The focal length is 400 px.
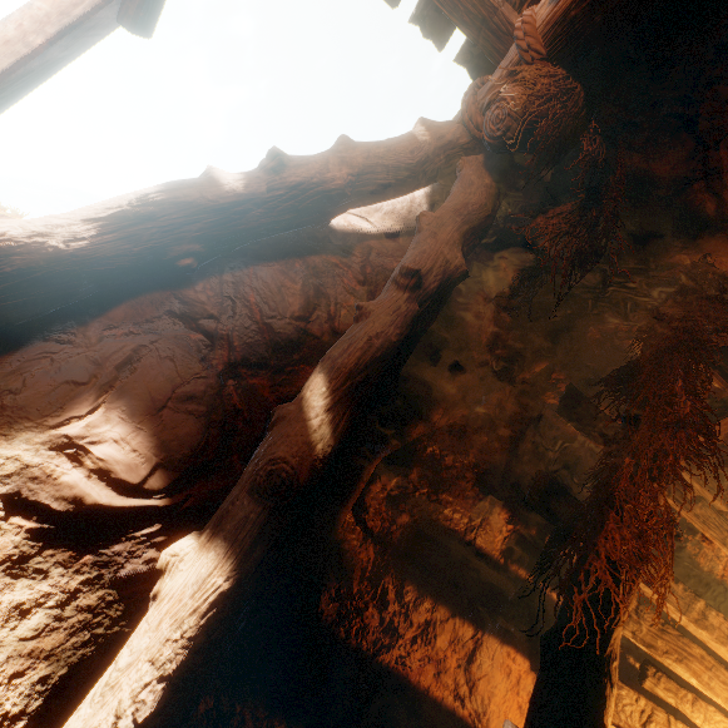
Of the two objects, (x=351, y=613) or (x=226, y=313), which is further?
(x=351, y=613)

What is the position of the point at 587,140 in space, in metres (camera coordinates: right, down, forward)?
(1.39, -1.40, 2.47)

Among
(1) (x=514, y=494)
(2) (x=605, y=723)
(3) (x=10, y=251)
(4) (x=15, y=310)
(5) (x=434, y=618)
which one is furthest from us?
(1) (x=514, y=494)

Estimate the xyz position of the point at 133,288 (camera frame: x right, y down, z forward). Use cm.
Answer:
(-124, -41, 217)

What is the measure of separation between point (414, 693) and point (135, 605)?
69.3 inches

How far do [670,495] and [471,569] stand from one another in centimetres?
167

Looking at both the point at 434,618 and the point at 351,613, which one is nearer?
the point at 351,613

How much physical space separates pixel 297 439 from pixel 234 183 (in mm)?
1425

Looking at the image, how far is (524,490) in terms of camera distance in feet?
9.69

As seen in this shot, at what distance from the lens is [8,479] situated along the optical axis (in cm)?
162

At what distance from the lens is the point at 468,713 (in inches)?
105

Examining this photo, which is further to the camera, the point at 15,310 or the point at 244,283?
the point at 244,283

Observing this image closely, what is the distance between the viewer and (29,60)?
2146 millimetres

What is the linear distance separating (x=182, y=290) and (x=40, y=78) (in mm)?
1479

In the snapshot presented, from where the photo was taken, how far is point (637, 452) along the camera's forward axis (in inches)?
99.0

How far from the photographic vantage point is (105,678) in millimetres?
1597

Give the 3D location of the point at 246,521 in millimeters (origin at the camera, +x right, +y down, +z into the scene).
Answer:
(-510, 682, 1755)

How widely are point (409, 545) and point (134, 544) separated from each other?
1.60m

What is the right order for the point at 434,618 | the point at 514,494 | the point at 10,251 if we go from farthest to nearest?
the point at 514,494 → the point at 434,618 → the point at 10,251

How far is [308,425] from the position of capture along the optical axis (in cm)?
194

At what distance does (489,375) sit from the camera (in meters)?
2.95

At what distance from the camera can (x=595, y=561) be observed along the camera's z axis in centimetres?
223

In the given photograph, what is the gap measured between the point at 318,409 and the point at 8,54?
2.49 metres
